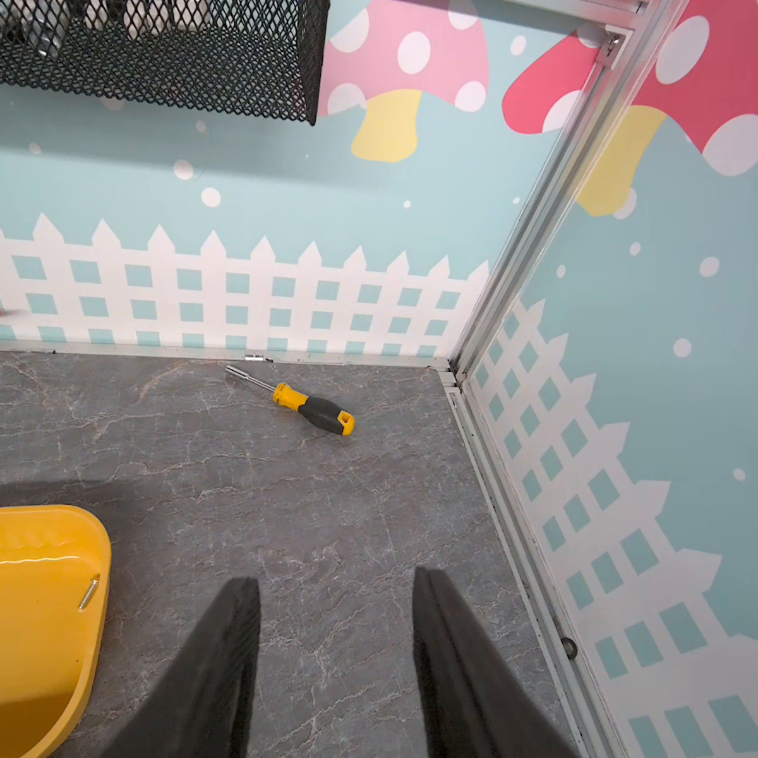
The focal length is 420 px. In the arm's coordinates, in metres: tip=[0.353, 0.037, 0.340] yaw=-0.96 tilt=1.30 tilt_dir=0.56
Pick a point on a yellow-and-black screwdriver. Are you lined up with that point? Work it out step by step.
Yellow-and-black screwdriver: at (322, 412)
Spot straight below the gripper: below the image
Gap right in the image ≈ 0.031 m
Gap up in the image ≈ 0.320 m
Image right, in the arm's axes = (cos(yaw), sin(yaw)) = (cos(-0.96), sin(-0.96)) = (0.574, -0.819)
Image up, in the arm's axes = (-sin(yaw), cos(yaw)) = (0.819, 0.574)
Move = gap right * image right + gap up * image up = 0.031 * (0.574, -0.819) + 0.320 * (0.819, 0.574) = (0.280, 0.158) m
Target = tip + move = (0.353, 0.037) + (0.280, 0.158) = (0.633, 0.195) m
Length of the move = sqrt(0.280^2 + 0.158^2) = 0.322 m
Lined up (within 0.02 m)? 0.322 >= 0.02, so no
